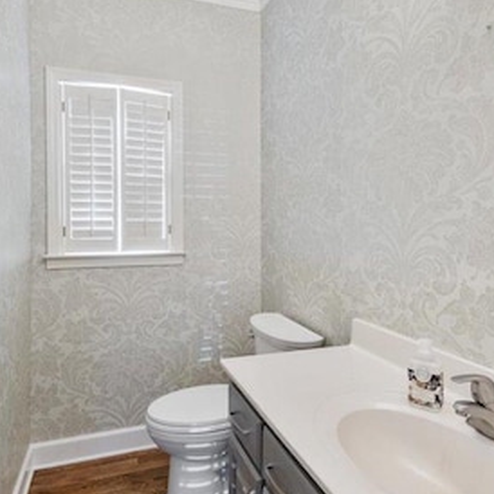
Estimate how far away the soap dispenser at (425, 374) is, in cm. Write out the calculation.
Opposite edges: (425, 338), (426, 409)
Actual size ≈ 17.1 cm
Apparent size = √((426 - 425)² + (409 - 338)²) = 71 px
Focal length ≈ 410 px
Distance from the camera = focal length · actual size / apparent size = 410 · 17.1 / 71 = 98.7 cm
